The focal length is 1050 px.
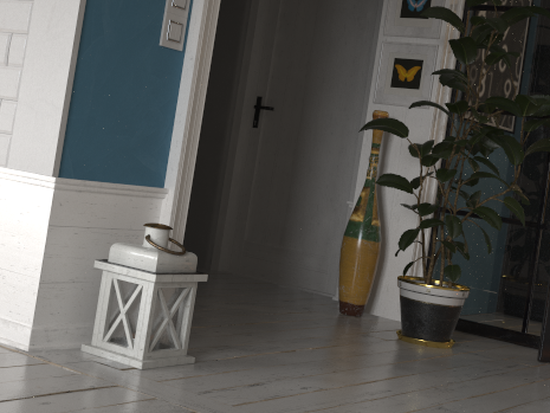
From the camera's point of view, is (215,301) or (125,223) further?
(215,301)

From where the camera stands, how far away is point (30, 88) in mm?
3676

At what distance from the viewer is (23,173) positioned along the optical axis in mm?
3667

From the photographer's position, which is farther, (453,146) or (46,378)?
(453,146)

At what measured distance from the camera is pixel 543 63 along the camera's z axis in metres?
5.53

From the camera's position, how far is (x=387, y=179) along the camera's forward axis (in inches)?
198

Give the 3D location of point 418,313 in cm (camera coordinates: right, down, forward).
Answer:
(68, 51, 502)

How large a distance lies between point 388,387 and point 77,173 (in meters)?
1.38

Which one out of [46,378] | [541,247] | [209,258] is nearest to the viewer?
[46,378]

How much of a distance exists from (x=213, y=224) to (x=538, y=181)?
228cm

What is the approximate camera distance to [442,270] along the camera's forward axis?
16.8 feet

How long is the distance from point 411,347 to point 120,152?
1.83 m

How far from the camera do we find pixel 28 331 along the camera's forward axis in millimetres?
3616

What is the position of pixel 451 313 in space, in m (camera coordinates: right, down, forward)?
(0.84, 0.51, 5.02)

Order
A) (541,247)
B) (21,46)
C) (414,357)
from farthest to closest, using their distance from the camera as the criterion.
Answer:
(541,247)
(414,357)
(21,46)

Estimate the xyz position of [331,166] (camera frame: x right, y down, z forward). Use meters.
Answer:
(0.36, -0.25, 6.53)

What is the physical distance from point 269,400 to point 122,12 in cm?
146

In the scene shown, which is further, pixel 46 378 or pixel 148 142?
pixel 148 142

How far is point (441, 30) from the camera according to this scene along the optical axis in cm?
572

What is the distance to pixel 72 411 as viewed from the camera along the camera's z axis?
2.93 meters

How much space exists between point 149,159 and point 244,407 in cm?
113

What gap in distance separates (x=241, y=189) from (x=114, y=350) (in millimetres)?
3290

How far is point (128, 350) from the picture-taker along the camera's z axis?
365 centimetres
